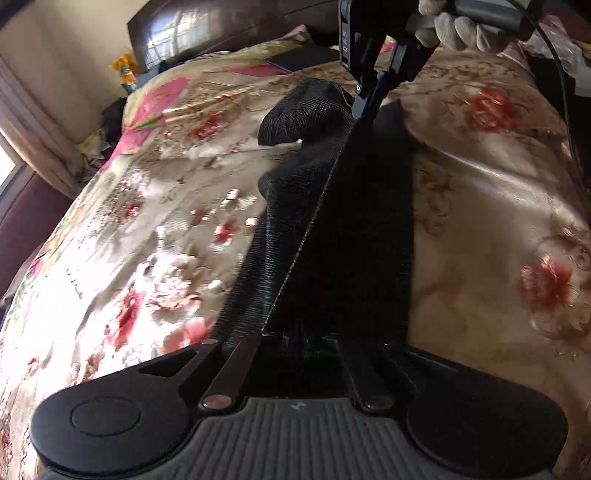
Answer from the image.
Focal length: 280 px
The spot at pixel (413, 327) has a depth from the camera of 18 cm.
How much farther the spot at pixel (100, 92) is than the bedspread at (480, 192) from the camera: 126 cm.
The depth of the dark brown headboard at (229, 26) is 80 cm.
Out of the spot at pixel (126, 212) and the spot at pixel (320, 41), the one further from the camera is the spot at pixel (320, 41).
Relative to the camera, the spot at pixel (402, 144) sits at a depth of 29 cm.
Along the camera's viewing axis, the spot at pixel (112, 286) is 37 cm out.
Looking through the camera, the spot at pixel (203, 109) is about 65 cm away.
